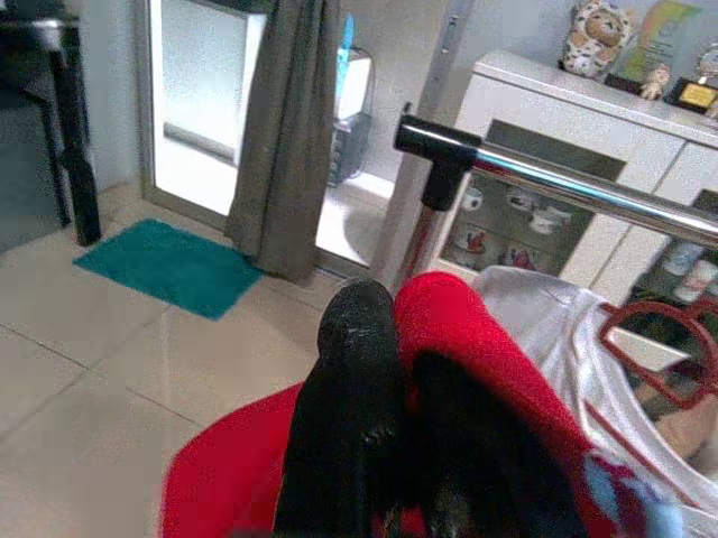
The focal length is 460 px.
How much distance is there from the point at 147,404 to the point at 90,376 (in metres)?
0.172

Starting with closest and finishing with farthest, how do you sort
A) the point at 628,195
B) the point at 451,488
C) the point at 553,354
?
the point at 451,488 → the point at 628,195 → the point at 553,354

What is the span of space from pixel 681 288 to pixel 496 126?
1.643 feet

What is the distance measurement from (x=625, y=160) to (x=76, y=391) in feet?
4.231

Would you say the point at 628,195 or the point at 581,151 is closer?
the point at 628,195

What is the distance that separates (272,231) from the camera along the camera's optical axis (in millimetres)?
1418

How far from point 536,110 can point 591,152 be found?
5.03 inches

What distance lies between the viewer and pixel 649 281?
936 millimetres

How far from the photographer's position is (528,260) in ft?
3.298

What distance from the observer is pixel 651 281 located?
935 mm

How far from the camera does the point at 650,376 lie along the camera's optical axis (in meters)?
0.360

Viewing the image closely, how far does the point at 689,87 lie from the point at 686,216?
0.849m

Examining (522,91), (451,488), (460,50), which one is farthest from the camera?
(460,50)

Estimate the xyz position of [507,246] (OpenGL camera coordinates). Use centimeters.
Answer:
(31.9, 5.1, -101.9)

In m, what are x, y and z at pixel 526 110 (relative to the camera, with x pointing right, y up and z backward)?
(0.285, 0.280, -0.802)

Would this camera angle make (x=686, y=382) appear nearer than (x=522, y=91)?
Yes

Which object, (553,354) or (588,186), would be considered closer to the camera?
(588,186)

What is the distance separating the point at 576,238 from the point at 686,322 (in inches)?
24.77

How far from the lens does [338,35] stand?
113.8cm

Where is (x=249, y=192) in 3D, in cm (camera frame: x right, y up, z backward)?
(-34.2, 22.9, -136.1)

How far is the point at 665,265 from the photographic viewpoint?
0.944 meters

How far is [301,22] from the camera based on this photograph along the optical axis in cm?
112.2

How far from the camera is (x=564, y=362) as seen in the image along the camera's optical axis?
1.334 ft
